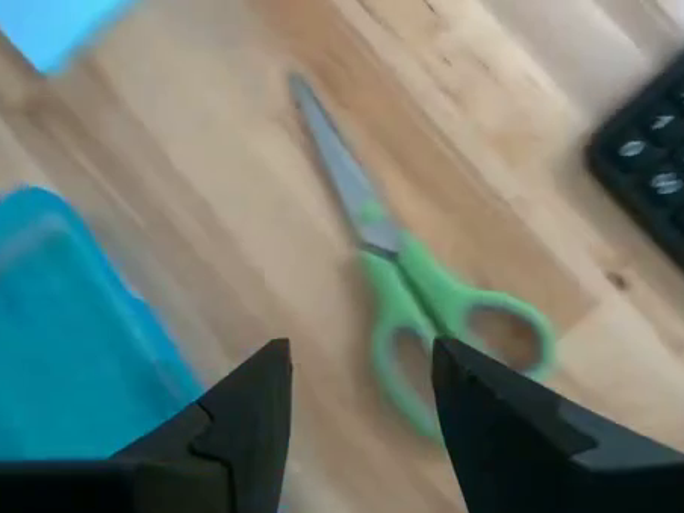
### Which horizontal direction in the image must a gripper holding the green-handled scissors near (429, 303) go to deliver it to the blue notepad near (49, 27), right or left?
left

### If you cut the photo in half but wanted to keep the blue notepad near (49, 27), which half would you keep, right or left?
left

